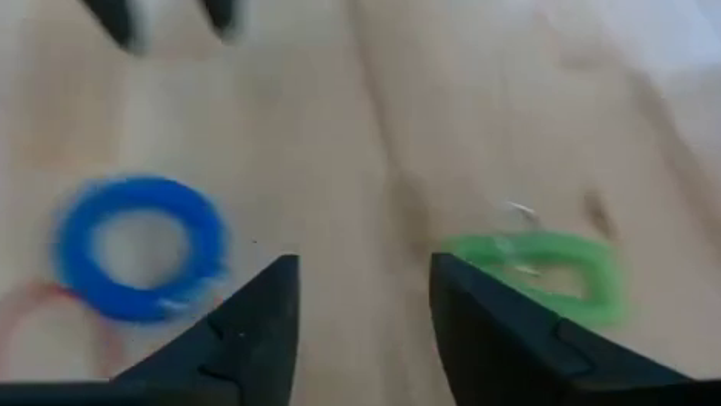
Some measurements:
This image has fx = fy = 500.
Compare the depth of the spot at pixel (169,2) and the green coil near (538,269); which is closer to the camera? the green coil near (538,269)
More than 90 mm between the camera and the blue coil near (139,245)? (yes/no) yes
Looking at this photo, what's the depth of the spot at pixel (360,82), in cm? 20.5 cm
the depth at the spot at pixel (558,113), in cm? 20.7 cm
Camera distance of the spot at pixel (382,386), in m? 0.148 m
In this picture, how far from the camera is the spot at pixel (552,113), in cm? 20.6 cm
